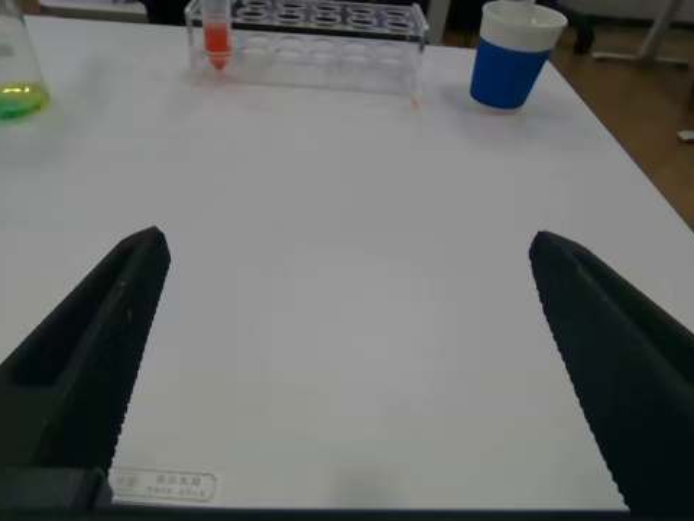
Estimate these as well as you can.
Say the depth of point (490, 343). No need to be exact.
Looks like 283 mm.
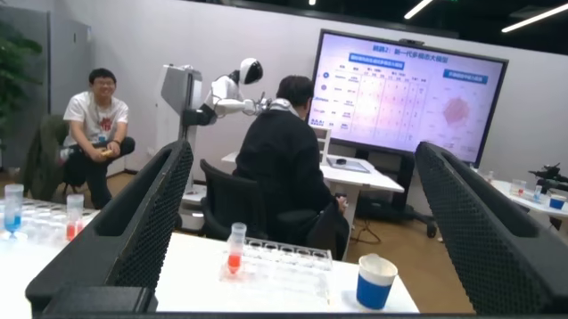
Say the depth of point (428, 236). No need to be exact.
Looks like 3007 mm.
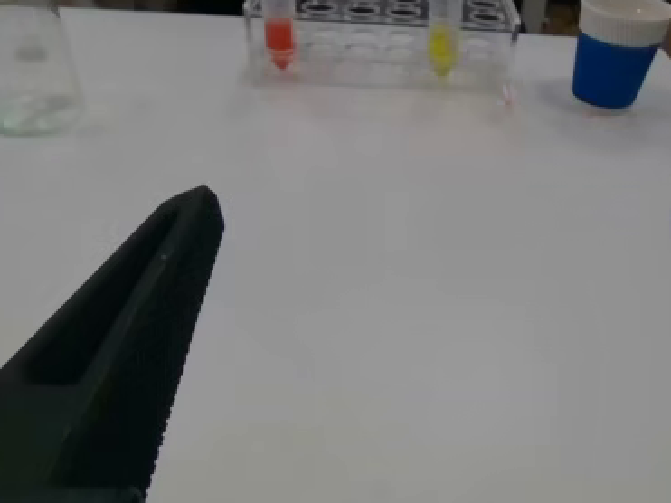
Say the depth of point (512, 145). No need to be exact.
Looks like 470 mm.
